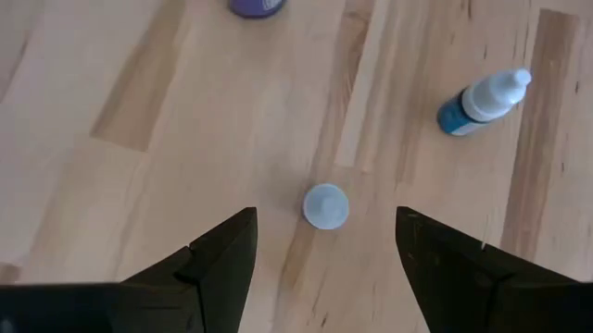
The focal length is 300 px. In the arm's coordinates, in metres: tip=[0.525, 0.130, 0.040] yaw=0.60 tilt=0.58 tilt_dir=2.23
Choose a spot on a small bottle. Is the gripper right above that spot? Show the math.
Small bottle: at (324, 205)
Where the gripper would land: (327, 218)
Gap right in the picture ≈ -0.001 m
Gap up in the picture ≈ 0.004 m
Picture right, in the arm's axes = (cos(yaw), sin(yaw)) = (cos(0.60), sin(0.60)) = (0.825, 0.565)
Picture up, in the arm's axes = (-sin(yaw), cos(yaw)) = (-0.565, 0.825)
Move = gap right · picture right + gap up · picture up = -0.001 · (0.825, 0.565) + 0.004 · (-0.565, 0.825) = (-0.003, 0.003) m
Target = tip + move = (0.525, 0.130) + (-0.003, 0.003) = (0.522, 0.133) m
Length of the move = √((-0.003)² + 0.003²) = 0.004 m
Lined up (within 0.02 m)? 0.004 < 0.02, so yes
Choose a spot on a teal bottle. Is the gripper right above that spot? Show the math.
Teal bottle: at (482, 100)
Where the gripper would land: (327, 218)
Gap right in the picture ≈ 0.064 m
Gap up in the picture ≈ 0.047 m
Picture right, in the arm's axes = (cos(yaw), sin(yaw)) = (cos(0.60), sin(0.60)) = (0.825, 0.565)
Picture up, in the arm's axes = (-sin(yaw), cos(yaw)) = (-0.565, 0.825)
Move = gap right · picture right + gap up · picture up = 0.064 · (0.825, 0.565) + 0.047 · (-0.565, 0.825) = (0.026, 0.075) m
Target = tip + move = (0.525, 0.130) + (0.026, 0.075) = (0.551, 0.205) m
Length of the move = √(0.026² + 0.075²) = 0.079 m
Lined up (within 0.02 m)? 0.079 ≥ 0.02, so no
